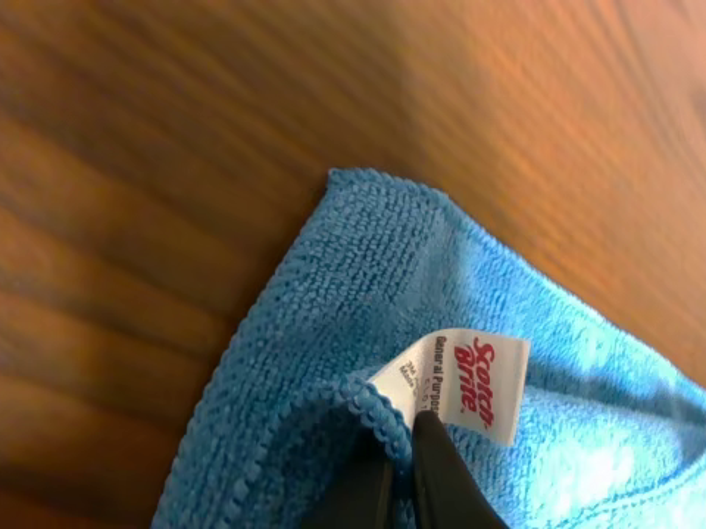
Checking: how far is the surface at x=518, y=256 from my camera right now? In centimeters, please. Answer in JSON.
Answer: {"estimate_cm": 13.7}
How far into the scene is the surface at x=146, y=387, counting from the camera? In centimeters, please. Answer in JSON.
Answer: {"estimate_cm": 8.4}
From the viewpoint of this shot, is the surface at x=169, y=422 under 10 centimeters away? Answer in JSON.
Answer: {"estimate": true}
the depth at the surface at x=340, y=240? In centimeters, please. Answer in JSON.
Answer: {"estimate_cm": 10.0}
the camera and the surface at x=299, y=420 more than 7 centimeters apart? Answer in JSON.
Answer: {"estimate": true}
